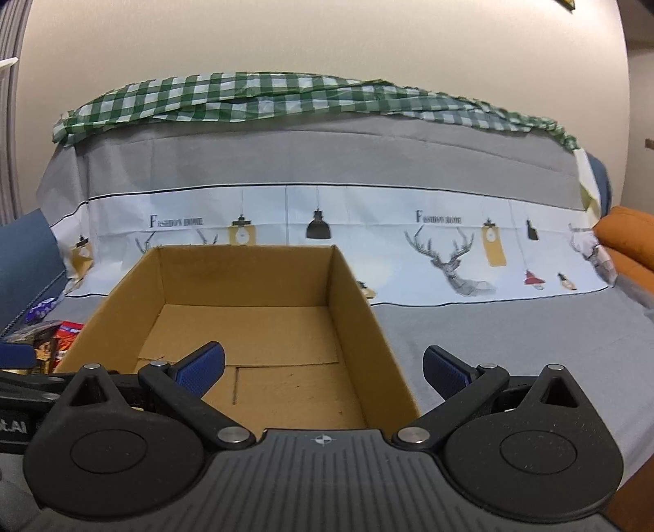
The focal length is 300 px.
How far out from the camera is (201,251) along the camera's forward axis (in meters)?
0.414

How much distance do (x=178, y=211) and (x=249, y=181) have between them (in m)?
0.175

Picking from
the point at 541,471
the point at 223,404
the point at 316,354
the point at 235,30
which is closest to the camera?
the point at 541,471

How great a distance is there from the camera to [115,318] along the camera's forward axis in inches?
11.22

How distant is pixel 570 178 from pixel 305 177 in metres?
0.945

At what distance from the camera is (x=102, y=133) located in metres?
0.521

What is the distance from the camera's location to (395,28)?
67.0 cm

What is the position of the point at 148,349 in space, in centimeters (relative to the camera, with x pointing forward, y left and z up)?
(35.2, 23.5, -9.9)

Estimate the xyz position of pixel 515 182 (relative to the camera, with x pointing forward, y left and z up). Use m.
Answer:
(0.743, -0.561, 0.274)

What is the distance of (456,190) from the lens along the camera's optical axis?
0.711 meters

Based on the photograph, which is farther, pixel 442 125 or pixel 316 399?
pixel 442 125

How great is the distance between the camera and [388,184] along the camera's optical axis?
683 mm

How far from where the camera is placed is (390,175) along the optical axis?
68.1 cm

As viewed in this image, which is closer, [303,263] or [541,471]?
[541,471]

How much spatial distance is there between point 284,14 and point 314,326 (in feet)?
2.726

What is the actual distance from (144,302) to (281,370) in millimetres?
211

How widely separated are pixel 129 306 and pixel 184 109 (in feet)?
1.541

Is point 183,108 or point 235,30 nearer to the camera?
point 183,108

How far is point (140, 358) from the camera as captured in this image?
336mm

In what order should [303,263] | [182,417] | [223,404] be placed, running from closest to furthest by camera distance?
1. [182,417]
2. [223,404]
3. [303,263]

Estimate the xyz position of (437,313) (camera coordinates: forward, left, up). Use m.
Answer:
(0.534, -0.207, -0.071)

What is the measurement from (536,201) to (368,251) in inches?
23.64

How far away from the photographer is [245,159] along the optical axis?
0.620 meters
